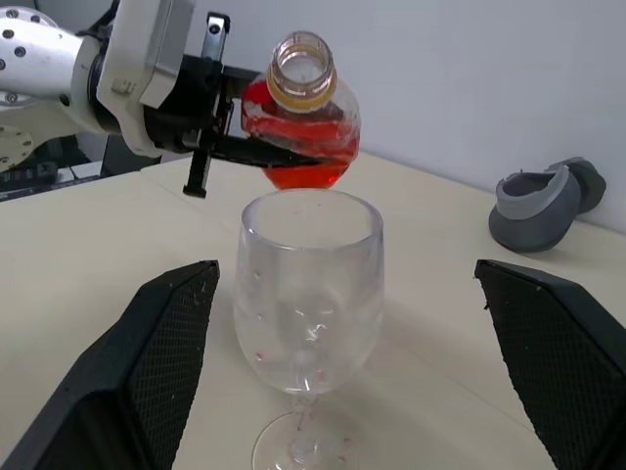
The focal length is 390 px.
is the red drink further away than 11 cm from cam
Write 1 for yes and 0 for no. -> 1
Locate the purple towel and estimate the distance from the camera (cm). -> I don't see the purple towel anywhere in the frame.
